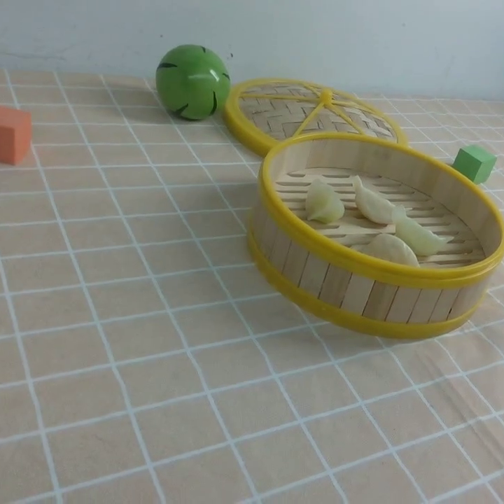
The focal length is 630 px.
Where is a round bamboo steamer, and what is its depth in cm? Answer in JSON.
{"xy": [388, 299], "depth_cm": 47.9}
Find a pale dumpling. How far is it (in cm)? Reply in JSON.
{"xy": [325, 208], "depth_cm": 54.4}
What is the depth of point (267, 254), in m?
0.51
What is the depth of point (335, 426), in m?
0.42
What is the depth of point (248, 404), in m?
0.41
